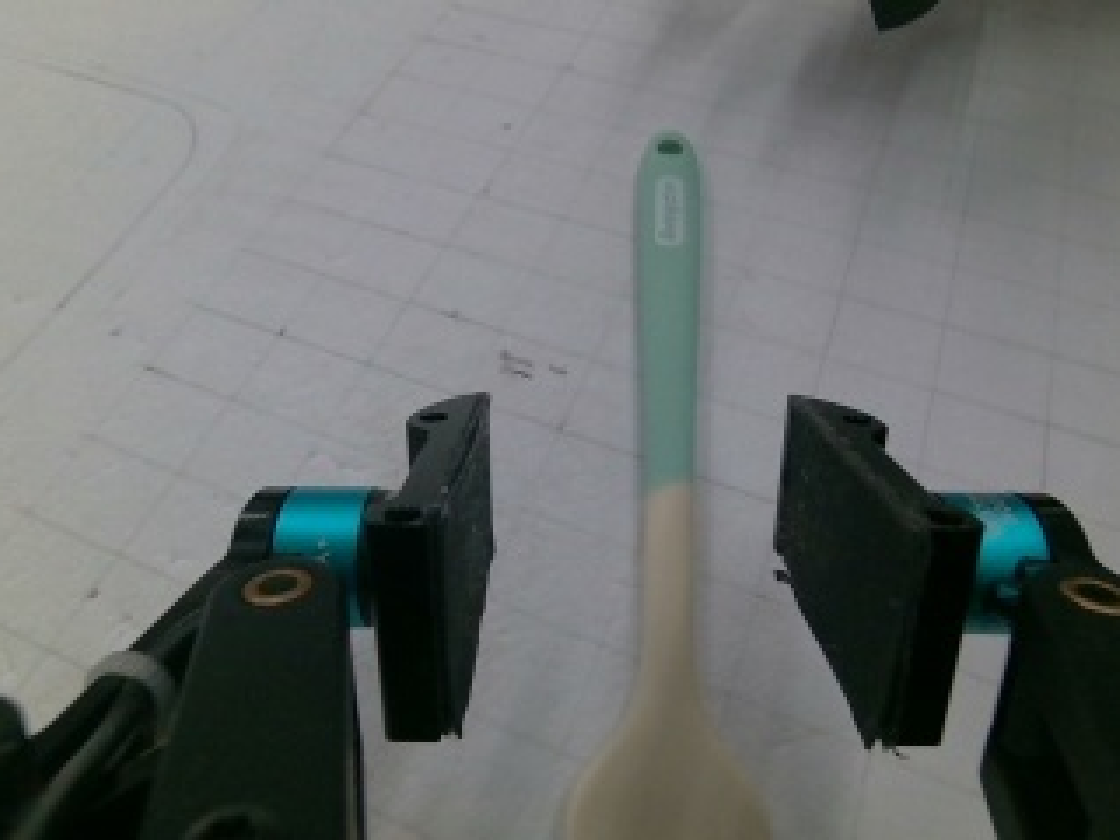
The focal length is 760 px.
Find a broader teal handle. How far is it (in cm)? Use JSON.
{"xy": [670, 180], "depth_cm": 20.0}
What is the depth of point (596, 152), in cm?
20.6
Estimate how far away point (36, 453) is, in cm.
16.0
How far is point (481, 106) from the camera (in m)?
0.218
